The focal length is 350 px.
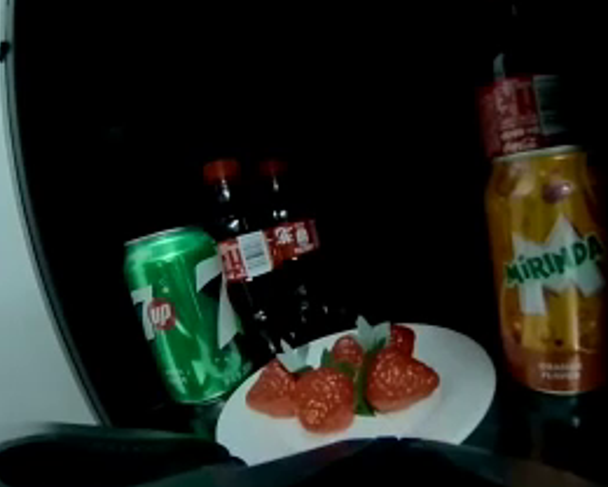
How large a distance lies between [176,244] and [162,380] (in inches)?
3.52

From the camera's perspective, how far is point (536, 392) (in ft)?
0.412

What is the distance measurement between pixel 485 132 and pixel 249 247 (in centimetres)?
18.0

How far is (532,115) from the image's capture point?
0.160 meters

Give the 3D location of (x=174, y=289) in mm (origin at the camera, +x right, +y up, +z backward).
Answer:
(-78, -26, -213)

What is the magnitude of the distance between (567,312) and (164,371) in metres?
0.228

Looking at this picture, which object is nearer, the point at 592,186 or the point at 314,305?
the point at 592,186

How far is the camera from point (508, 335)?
13.7 centimetres

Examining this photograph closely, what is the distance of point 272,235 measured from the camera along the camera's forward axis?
0.284m

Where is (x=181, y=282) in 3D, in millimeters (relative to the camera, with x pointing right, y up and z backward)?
(-74, -22, -214)

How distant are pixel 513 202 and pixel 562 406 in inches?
3.77

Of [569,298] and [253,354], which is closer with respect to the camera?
[569,298]

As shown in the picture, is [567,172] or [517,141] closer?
[567,172]

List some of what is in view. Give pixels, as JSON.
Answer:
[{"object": "plate", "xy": [450, 373]}]

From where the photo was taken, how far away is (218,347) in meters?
0.222

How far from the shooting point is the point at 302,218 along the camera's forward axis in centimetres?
32.7

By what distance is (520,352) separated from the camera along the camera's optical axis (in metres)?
0.131

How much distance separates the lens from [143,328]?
221 mm
